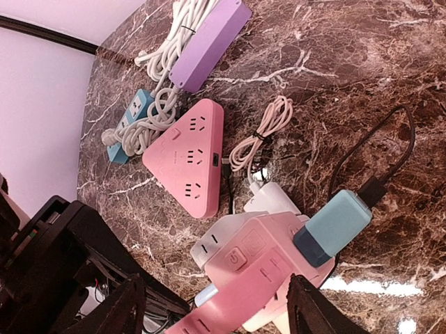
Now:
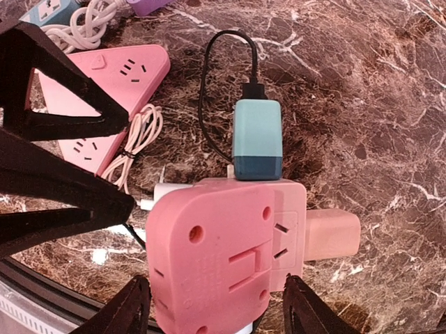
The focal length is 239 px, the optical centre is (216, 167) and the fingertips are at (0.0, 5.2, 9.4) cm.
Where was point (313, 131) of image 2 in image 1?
[345, 132]
